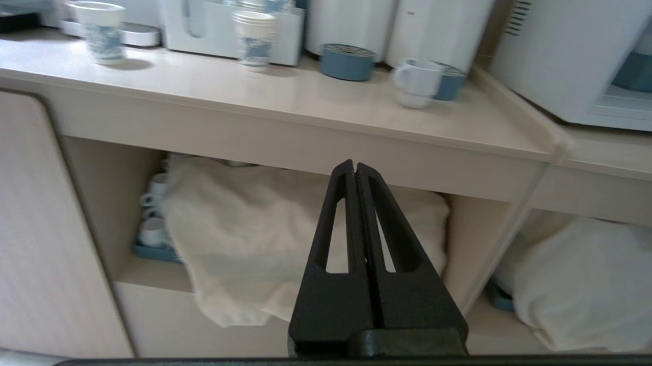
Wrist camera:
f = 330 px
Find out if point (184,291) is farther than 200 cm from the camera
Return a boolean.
false

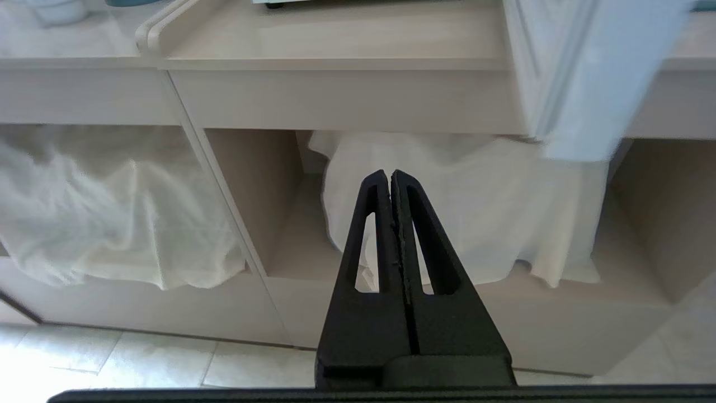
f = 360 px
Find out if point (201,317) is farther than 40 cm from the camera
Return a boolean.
true

